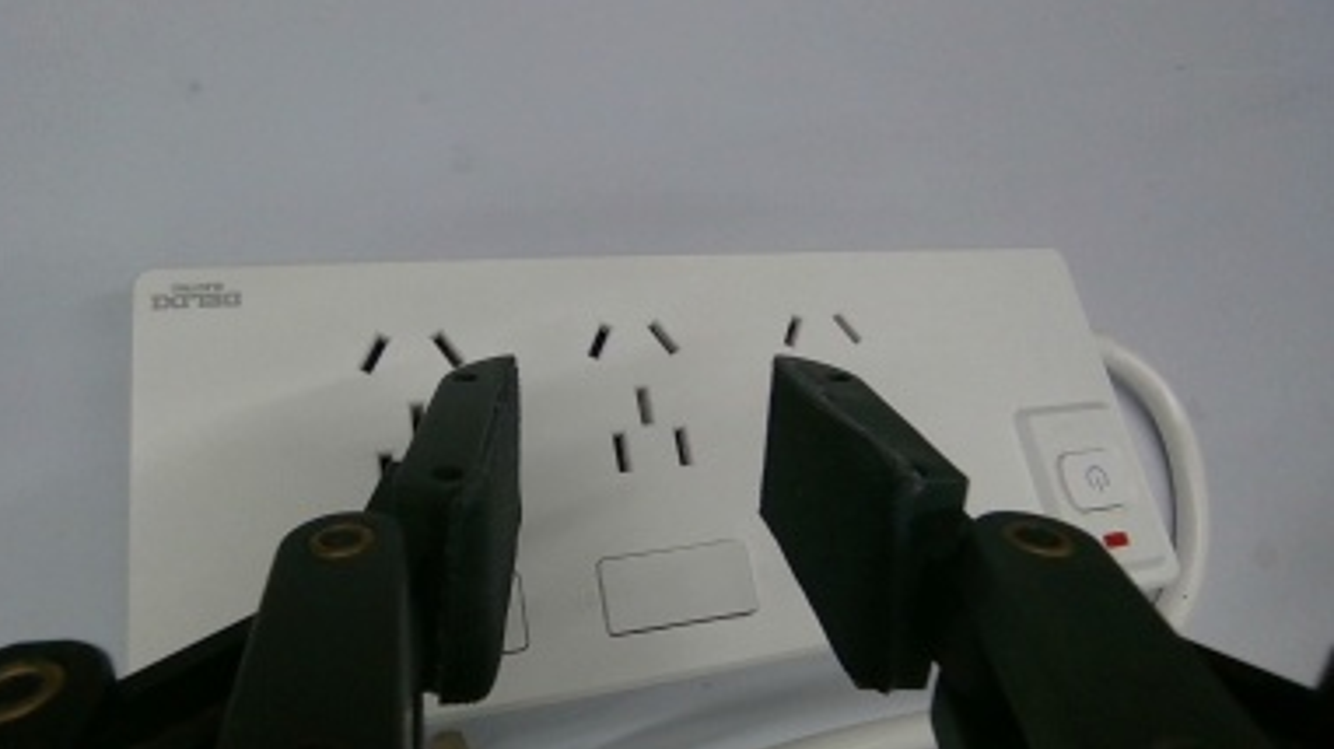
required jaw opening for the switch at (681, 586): 13 mm
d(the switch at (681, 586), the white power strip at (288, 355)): 82 mm
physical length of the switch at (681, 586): 29 mm
